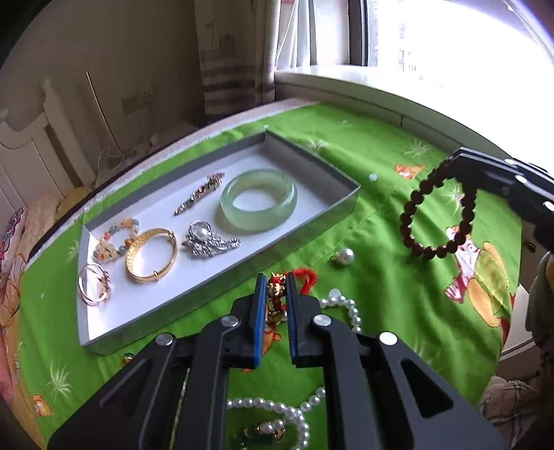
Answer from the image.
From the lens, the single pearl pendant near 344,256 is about 17 cm away.
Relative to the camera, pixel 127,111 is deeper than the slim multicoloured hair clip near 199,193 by 44 cm.
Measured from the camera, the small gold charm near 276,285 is 12 cm away.
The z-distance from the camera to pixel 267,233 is 20 cm.
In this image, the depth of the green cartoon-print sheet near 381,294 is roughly 15 cm.
